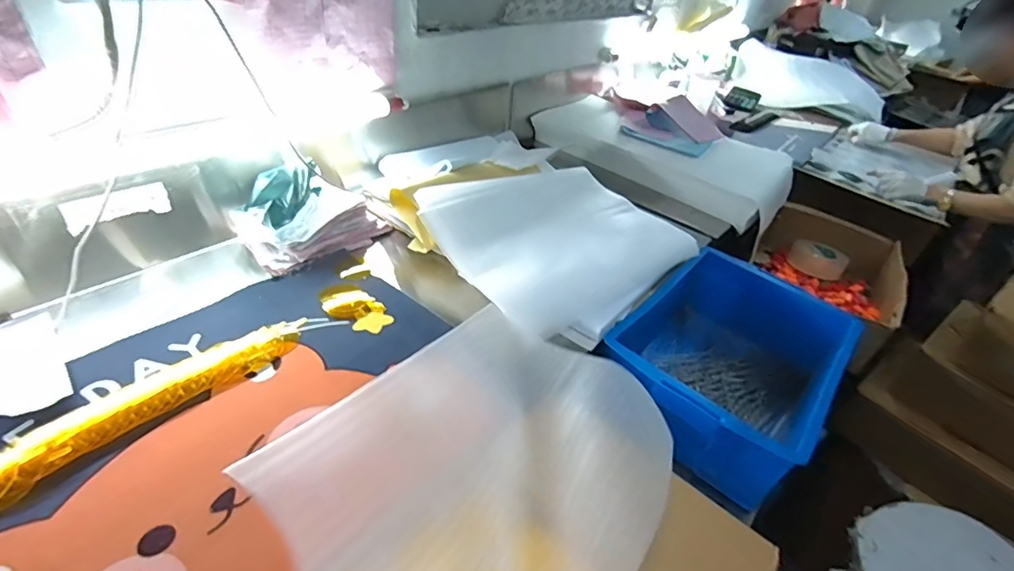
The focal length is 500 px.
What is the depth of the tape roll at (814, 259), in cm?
121.4
